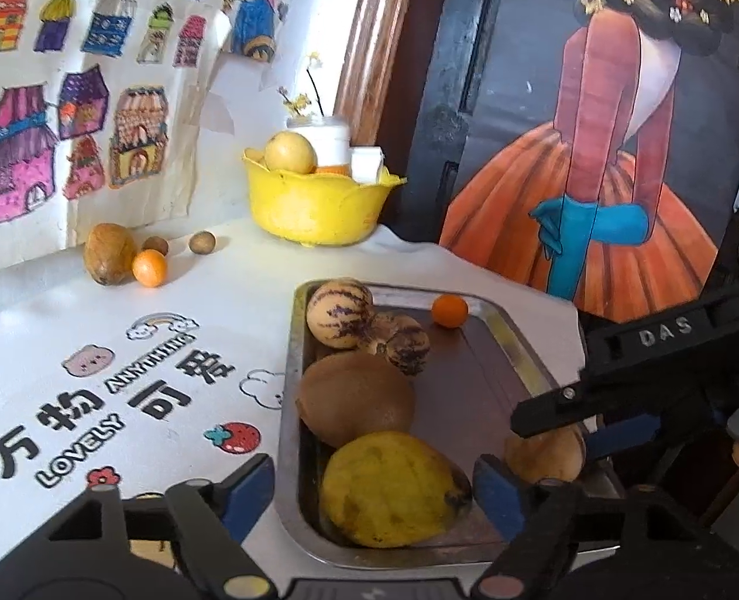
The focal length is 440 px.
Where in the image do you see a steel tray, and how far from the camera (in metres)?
(511, 331), 0.380 metres

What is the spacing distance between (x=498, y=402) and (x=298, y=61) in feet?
1.828

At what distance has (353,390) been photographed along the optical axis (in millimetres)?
216

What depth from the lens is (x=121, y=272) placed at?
0.341m

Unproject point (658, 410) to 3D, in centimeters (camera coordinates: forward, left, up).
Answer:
(19.0, -15.6, -5.5)

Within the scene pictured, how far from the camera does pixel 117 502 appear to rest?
75mm

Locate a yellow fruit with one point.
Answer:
[388, 495]

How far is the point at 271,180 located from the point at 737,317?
1.508ft

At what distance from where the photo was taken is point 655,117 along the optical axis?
26.17 inches

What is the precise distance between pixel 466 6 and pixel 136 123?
661mm

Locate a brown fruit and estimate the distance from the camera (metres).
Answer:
(110, 254), 0.330 metres

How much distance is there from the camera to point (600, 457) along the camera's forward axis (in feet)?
0.681

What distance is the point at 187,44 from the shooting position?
38.1 cm

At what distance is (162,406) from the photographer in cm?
23.1

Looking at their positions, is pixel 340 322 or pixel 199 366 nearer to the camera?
pixel 199 366

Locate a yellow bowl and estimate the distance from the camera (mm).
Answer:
(312, 203), 484 mm

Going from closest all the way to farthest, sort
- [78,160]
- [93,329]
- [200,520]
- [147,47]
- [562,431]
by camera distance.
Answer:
[200,520] → [562,431] → [93,329] → [78,160] → [147,47]

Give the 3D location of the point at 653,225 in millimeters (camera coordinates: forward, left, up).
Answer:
(740, -575, 171)

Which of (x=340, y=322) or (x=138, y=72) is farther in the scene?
(x=138, y=72)

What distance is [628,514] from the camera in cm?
7.1

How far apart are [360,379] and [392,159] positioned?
63.9 cm
